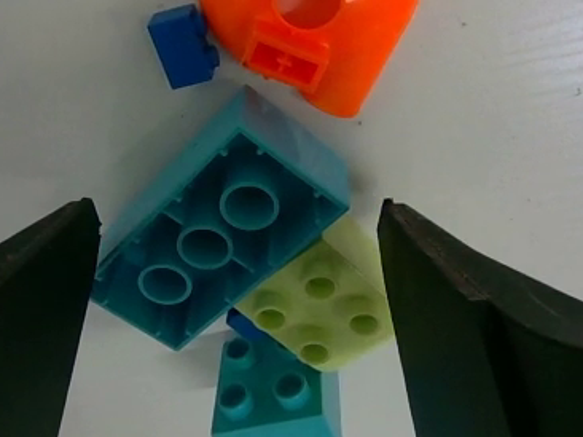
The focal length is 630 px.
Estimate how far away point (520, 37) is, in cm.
13.7
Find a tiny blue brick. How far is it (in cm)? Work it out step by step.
Position in the image: (182, 47)
Edge pixels: (170, 8), (198, 83)
Apparent span = sqrt((198 - 170)^2 + (83 - 8)^2) = 80 px
Physical span: about 1.7 cm
Distance from the camera = focal length * physical span / apparent span = 630 * 1.7 / 80 = 13.4 cm
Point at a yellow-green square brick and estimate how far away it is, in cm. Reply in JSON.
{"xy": [328, 311], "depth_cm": 15.5}
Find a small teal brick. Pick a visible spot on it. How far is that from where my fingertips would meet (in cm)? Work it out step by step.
Where the fingertips would meet: at (235, 216), depth: about 14.9 cm
Small teal brick: at (274, 399), depth: about 16.7 cm
Ahead = object depth - fingertip depth = 16.7 - 14.9 = 1.8 cm
Right of the fingertips: about 1.0 cm
Down from the fingertips: about 5.1 cm
Distance = sqrt(ahead^2 + right^2 + down^2) = sqrt(1.8^2 + 1.0^2 + 5.1^2) = 5.5 cm
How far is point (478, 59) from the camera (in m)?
0.140
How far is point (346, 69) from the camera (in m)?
0.134
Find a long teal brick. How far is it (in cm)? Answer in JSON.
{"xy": [219, 235], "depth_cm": 14.0}
